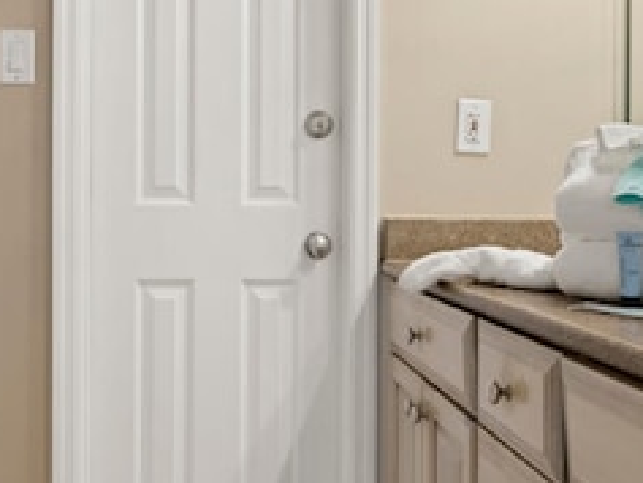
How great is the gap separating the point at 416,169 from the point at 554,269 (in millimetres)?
693

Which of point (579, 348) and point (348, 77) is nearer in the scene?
point (579, 348)

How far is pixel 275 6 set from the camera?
1.94 meters

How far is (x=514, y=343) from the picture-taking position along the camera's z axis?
1138mm

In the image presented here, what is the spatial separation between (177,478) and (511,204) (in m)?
1.02

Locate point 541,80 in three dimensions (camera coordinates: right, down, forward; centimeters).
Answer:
(52, -39, 202)

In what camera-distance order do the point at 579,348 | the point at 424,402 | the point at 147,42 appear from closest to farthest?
1. the point at 579,348
2. the point at 424,402
3. the point at 147,42

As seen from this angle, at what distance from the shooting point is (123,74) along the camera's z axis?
6.22 ft

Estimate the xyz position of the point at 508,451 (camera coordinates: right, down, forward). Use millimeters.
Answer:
(248, 282, 1164)

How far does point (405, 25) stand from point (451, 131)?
273 mm

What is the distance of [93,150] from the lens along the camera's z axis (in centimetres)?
189

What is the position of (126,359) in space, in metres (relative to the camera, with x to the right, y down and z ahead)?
(-0.47, 0.28, 1.93)

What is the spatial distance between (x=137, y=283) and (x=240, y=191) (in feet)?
1.08

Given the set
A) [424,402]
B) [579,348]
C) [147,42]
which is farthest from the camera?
[147,42]

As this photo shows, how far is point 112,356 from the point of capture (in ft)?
6.31

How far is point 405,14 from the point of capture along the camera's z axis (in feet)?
6.43

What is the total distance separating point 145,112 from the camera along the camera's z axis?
191 cm

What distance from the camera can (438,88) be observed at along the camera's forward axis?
1.98 meters

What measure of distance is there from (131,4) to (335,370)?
991 millimetres

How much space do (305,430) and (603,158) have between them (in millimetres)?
1003

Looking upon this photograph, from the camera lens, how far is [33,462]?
6.12 feet

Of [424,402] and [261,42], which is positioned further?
[261,42]

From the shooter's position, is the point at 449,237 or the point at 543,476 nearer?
the point at 543,476
